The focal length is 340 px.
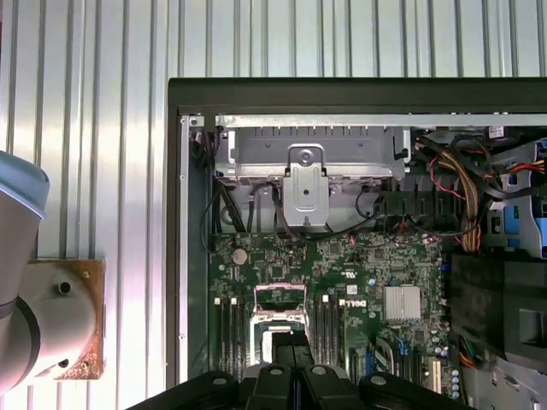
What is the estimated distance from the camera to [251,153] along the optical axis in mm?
364

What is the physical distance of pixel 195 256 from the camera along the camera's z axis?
350mm

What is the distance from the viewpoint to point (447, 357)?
430 millimetres

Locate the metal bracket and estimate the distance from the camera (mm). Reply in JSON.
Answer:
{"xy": [305, 183], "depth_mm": 364}

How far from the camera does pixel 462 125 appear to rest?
29.9 centimetres

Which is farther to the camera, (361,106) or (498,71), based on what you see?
(498,71)

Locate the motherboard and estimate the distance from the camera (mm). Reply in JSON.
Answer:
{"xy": [359, 273], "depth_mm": 441}

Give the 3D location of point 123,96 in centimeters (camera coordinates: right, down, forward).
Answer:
(-20.9, -15.9, 47.6)

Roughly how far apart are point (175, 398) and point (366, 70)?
1.594ft

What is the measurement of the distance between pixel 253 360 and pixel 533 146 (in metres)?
0.39

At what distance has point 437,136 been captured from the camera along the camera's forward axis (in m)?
0.35

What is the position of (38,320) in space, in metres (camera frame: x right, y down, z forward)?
(-0.254, 0.123, 0.366)

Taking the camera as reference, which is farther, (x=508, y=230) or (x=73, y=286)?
(x=73, y=286)

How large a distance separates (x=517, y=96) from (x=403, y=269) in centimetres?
23.3

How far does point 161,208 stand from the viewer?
46.4 centimetres

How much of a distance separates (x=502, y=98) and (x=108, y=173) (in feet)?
1.54

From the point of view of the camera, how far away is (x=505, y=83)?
301 mm

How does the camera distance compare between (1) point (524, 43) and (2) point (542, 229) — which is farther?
(1) point (524, 43)

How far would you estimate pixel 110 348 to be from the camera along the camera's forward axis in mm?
454
